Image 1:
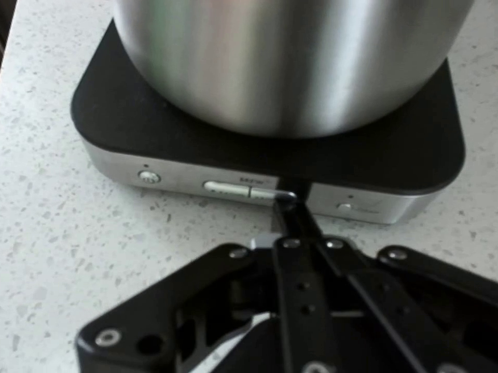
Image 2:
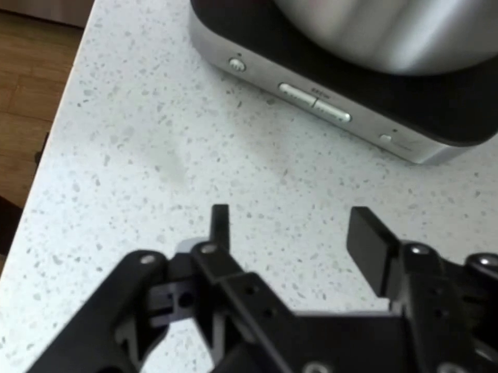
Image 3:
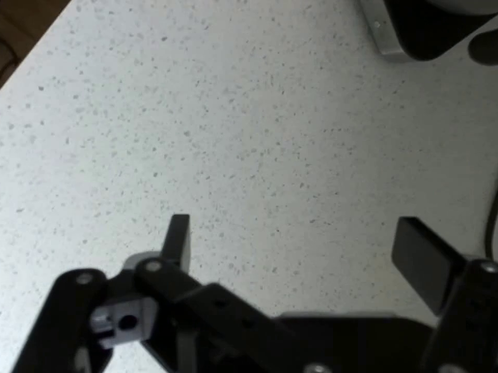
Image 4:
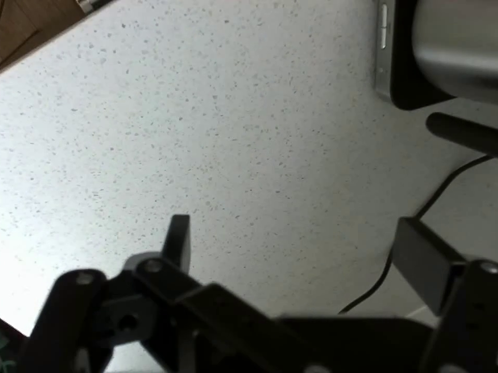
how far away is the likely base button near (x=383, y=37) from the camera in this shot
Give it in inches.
14.9 in
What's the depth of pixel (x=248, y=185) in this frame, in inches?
17.4 in
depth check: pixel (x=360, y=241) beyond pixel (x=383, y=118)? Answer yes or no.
Yes
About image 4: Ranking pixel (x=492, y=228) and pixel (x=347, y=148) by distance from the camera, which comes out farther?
Pixel (x=492, y=228)
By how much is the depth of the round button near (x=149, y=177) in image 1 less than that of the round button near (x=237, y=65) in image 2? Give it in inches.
1.4 in
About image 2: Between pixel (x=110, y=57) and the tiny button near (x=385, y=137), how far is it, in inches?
6.2 in
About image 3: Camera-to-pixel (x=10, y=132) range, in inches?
9.7 in
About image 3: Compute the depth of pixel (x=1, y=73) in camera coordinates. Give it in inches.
38.7 in
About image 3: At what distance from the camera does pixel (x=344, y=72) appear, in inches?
12.9 in
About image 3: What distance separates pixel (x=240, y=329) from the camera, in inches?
3.2 in
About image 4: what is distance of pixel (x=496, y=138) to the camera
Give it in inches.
12.1 in
